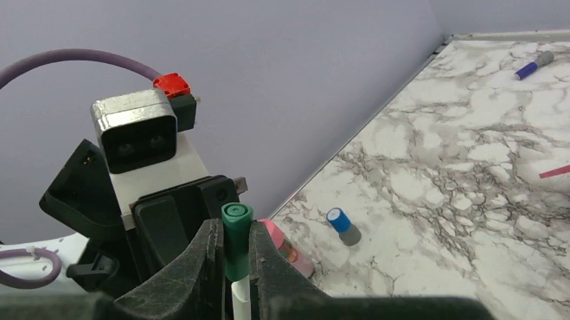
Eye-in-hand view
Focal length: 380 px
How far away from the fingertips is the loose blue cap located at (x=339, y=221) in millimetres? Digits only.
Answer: 445
